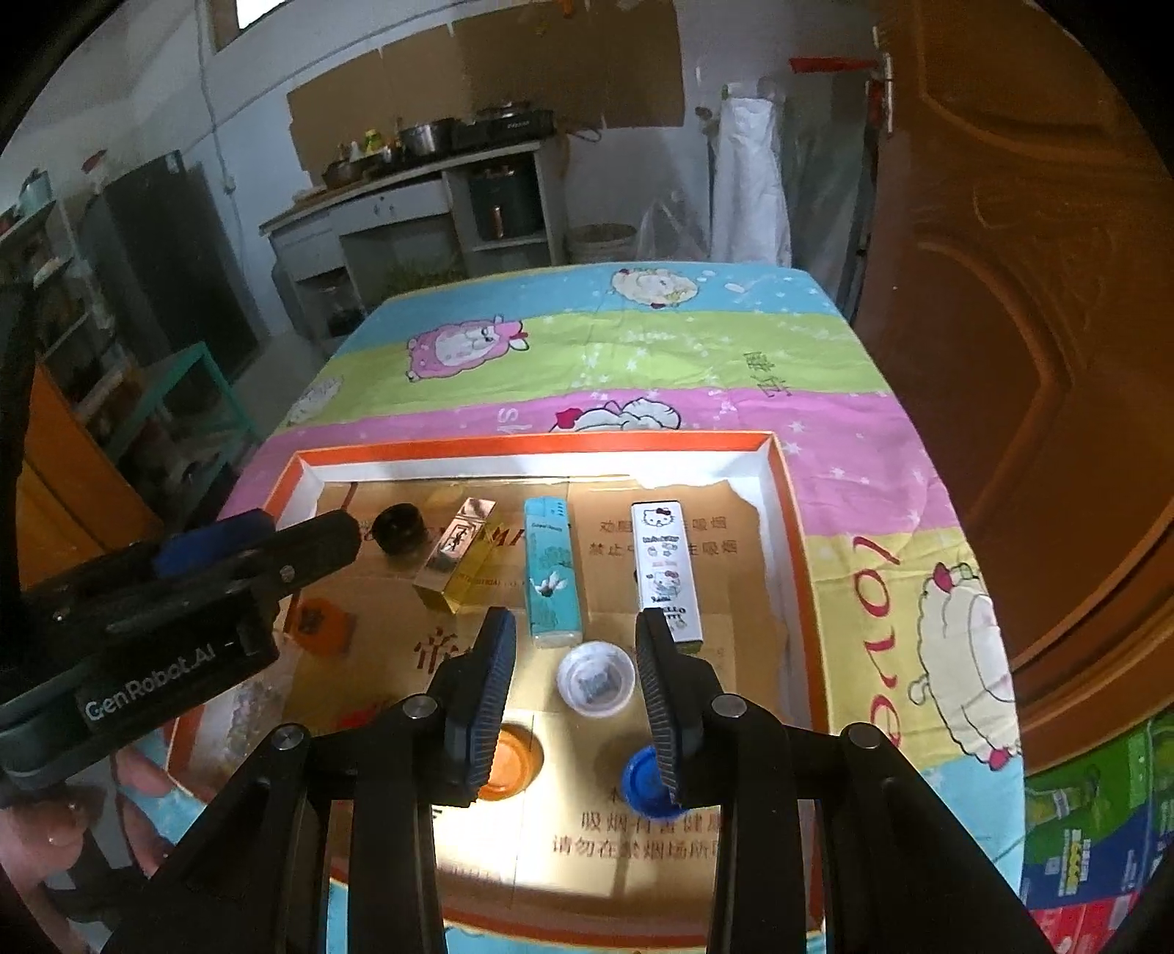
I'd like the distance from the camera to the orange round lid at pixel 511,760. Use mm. 154 millimeters
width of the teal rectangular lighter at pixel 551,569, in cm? 2.3 centimeters
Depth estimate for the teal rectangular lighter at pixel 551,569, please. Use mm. 202 millimeters
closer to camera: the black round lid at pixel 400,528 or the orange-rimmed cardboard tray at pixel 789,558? The orange-rimmed cardboard tray
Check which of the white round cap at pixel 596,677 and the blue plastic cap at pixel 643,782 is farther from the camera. The white round cap
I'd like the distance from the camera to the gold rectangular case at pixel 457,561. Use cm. 20.3 centimeters
